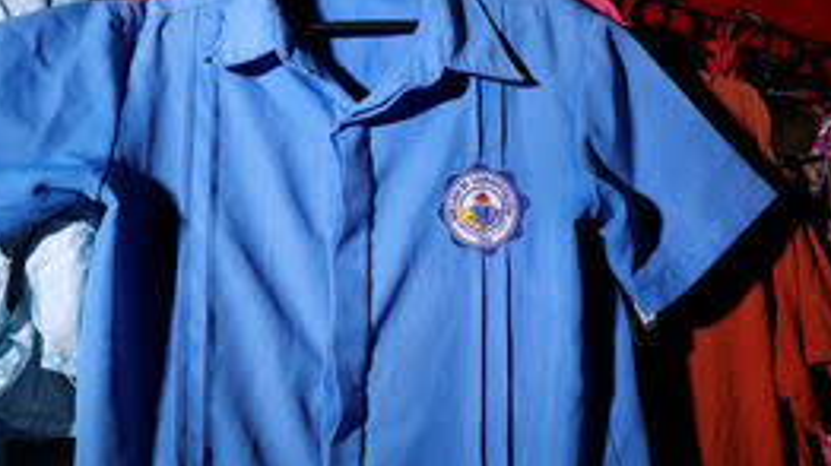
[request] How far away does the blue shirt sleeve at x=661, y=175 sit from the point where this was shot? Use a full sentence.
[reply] From the lens, the blue shirt sleeve at x=661, y=175 is about 23.7 inches away.
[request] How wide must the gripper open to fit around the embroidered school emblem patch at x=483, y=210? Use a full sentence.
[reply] The true width of the embroidered school emblem patch at x=483, y=210 is 2.8 inches.
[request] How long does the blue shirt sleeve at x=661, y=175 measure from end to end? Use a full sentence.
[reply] The longest side of the blue shirt sleeve at x=661, y=175 is approximately 9.2 inches.
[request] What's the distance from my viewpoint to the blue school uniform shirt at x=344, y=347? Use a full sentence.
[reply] From the lens, the blue school uniform shirt at x=344, y=347 is about 21.8 inches away.
